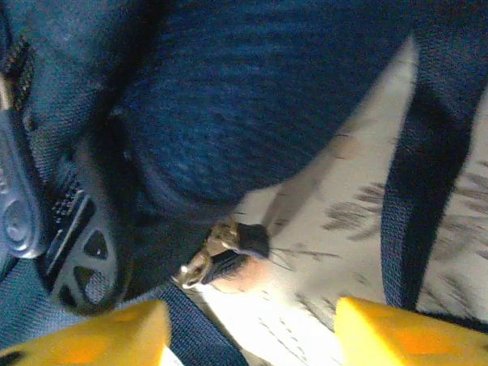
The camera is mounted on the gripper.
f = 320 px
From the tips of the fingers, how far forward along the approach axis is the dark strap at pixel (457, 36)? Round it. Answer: 4 cm
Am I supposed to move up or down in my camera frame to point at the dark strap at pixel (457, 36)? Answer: up
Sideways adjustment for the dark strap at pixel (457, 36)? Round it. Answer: right 7 cm
